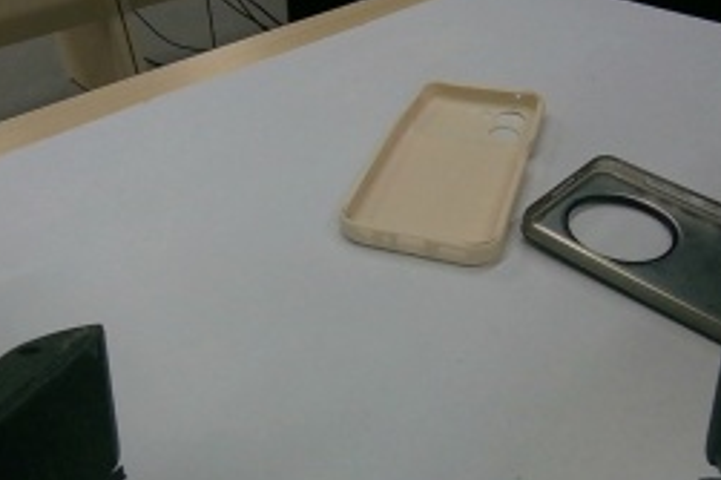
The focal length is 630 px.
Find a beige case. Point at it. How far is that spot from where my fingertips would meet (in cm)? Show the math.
Where the fingertips would meet: pixel (414, 340), depth ≈ 11.4 cm
Beige case: pixel (432, 199), depth ≈ 33.5 cm
Forward = object depth − fingertip depth = 33.5 − 11.4 = 22.1 cm
Right of the fingertips ≈ 2.9 cm
Down from the fingertips ≈ -6.1 cm
Total distance = √(forward² + right² + down²) = √(22.1² + 2.9² + (-6.1)²) = 23.1 cm
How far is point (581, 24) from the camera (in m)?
0.508
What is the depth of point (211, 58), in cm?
54.1
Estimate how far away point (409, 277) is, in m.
0.291
